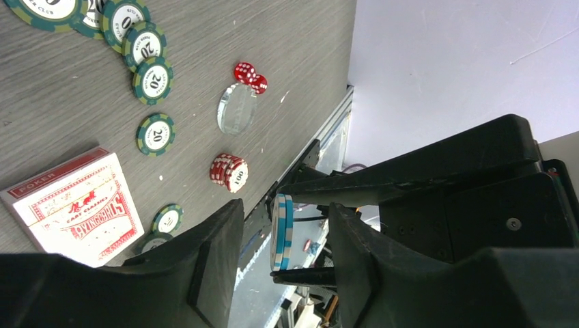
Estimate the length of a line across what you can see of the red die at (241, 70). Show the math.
True span ≈ 2.4 cm
Endpoints: (235, 67), (254, 77)
Span in the image = √((254 - 235)² + (77 - 67)²) = 21 px
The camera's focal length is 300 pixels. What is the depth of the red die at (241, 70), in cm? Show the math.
Depth = focal length × true span / span in the image = 300 × 2.4 / 21 = 34.3 cm
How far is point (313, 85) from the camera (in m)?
0.541
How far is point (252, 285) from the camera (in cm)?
61.5
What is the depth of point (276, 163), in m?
0.514
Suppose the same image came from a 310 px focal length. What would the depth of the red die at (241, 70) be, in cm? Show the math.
Depth = focal length × true span / span in the image = 310 × 2.4 / 21 = 35.4 cm
